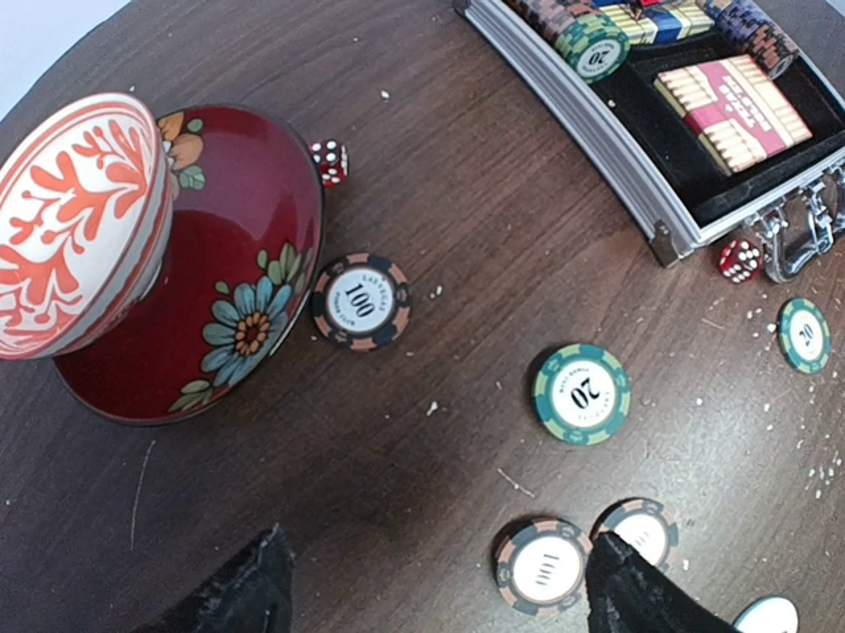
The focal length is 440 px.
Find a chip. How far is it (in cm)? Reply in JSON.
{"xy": [362, 293], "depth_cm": 17.6}
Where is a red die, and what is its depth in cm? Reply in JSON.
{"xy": [741, 263], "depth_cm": 17.1}
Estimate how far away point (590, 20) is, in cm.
17.0
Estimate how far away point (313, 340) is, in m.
0.177
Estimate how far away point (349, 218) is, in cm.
19.1
